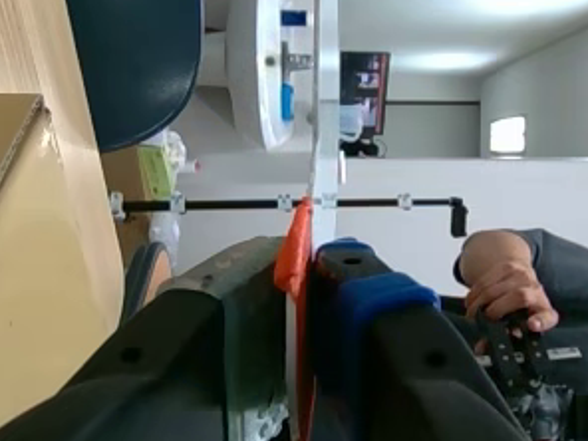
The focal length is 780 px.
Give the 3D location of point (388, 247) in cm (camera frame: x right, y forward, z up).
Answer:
(30.4, 247.5, -8.6)

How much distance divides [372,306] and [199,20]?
53.2 cm

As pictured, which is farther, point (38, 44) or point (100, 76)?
point (100, 76)

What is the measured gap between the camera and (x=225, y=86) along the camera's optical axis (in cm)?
230.5

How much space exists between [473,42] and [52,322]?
262.6cm

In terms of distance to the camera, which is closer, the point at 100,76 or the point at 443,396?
the point at 443,396

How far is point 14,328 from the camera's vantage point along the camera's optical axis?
0.18 metres

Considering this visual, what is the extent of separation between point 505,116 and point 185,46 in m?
2.31

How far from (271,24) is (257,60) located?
0.14 metres

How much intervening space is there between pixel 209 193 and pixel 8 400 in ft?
7.15

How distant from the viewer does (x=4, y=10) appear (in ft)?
1.36

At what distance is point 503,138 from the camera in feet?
9.00

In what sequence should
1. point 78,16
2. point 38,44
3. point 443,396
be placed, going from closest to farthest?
point 443,396 → point 38,44 → point 78,16

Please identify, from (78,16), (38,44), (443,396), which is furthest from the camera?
(78,16)

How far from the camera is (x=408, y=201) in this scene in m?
1.91

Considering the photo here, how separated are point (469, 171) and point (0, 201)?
2.38 metres

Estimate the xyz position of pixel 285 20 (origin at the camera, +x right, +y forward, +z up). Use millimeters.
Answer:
(-22, 2367, 596)

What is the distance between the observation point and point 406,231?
2464mm

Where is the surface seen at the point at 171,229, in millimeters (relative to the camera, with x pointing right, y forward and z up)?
(-309, 2055, -25)

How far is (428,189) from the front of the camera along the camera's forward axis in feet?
8.12

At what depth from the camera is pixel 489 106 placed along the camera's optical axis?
2720 millimetres

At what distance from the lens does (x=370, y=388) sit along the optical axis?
0.325 ft
